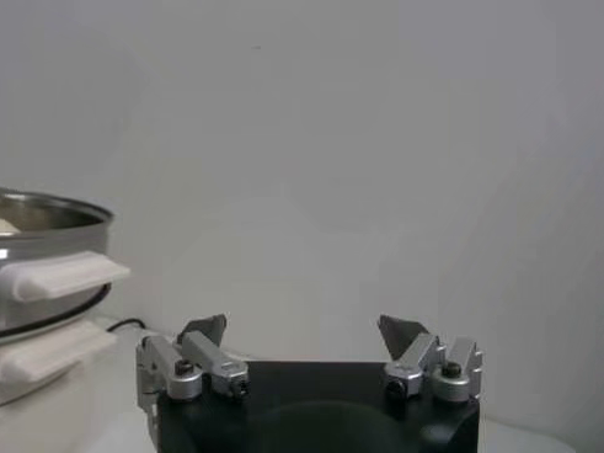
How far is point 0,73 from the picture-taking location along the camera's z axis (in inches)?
27.45

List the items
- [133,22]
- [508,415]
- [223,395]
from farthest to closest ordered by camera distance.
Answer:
[133,22]
[508,415]
[223,395]

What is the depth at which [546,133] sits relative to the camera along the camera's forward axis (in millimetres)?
492

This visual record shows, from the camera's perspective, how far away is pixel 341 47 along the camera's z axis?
1.798ft

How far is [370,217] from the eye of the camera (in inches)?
22.02

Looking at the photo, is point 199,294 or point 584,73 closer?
point 584,73

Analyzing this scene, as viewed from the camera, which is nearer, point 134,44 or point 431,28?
point 431,28

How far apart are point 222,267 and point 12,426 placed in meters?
0.355

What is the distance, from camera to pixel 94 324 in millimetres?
335

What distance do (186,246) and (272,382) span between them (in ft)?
1.678

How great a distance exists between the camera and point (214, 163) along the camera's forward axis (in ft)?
2.011

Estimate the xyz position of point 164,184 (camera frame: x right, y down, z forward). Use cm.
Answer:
(-22.2, -6.8, 63.7)

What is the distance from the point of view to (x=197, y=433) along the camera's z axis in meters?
0.122

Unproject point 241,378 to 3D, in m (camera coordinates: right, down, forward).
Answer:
(-0.022, 0.055, 0.143)

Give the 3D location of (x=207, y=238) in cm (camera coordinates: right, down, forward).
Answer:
(-14.8, 1.8, 62.4)

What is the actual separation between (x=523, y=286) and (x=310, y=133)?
341 millimetres

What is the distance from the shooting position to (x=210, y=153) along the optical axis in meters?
0.613

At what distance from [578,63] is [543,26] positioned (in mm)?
59

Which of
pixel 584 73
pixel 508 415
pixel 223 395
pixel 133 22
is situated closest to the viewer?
pixel 223 395

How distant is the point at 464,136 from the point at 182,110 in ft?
1.343

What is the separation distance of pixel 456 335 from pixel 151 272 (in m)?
0.471

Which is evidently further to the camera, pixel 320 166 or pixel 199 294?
pixel 199 294

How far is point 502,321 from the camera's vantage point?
1.722 ft
